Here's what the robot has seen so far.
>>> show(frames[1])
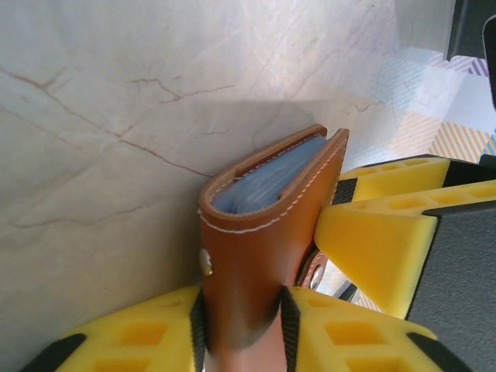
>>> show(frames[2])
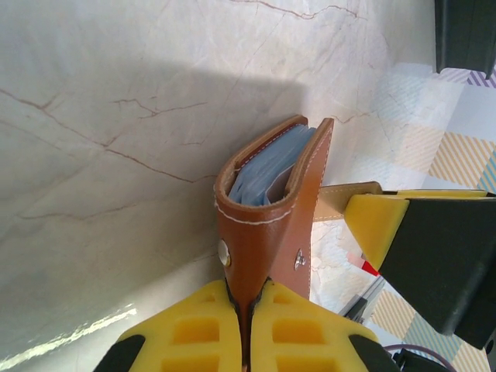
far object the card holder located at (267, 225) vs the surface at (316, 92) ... surface at (316, 92)
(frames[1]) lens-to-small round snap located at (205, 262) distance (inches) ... 2.7
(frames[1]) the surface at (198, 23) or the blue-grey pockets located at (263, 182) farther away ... blue-grey pockets located at (263, 182)
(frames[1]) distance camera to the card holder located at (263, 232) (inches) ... 2.6
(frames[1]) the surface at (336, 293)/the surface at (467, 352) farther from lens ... surface at (336, 293)
